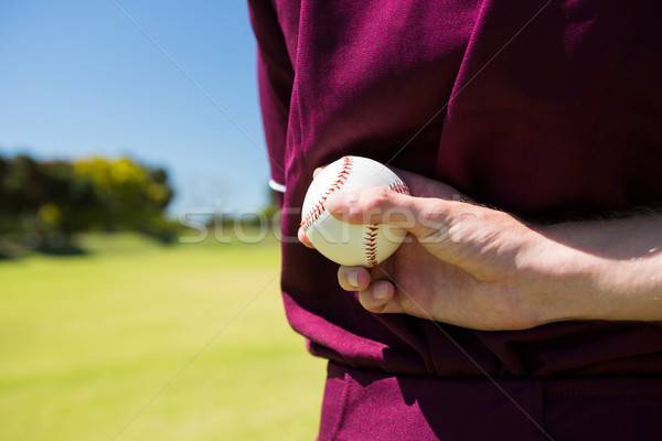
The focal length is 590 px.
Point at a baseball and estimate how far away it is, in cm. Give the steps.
Pixel: (344, 233)
Edge pixels: (346, 157), (354, 265)
Size in pixels = √((354 − 346)² + (265 − 157)²) = 108 px
Actual size ≈ 7.4 cm
Depth = focal length × actual size / size in pixels = 590 × 7.4 / 108 = 40.4 cm
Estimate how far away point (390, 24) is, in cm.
36.6
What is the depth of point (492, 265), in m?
0.35
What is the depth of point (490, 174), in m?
0.37
